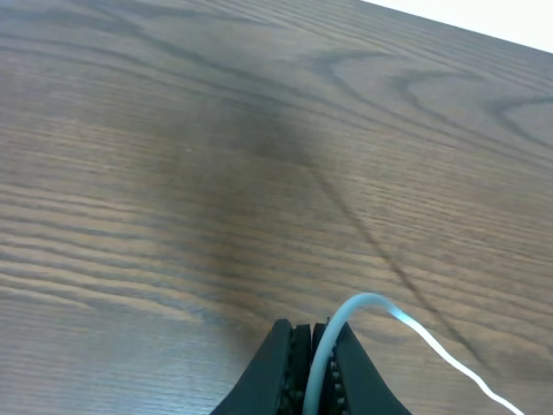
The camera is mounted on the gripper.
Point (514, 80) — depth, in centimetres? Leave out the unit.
40.0
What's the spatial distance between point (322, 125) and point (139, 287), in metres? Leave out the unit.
0.208
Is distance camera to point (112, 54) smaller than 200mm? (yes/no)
no
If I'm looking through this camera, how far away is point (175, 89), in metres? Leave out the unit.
0.342
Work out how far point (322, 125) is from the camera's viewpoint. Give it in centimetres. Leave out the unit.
35.0
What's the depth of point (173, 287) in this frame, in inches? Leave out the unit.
11.5
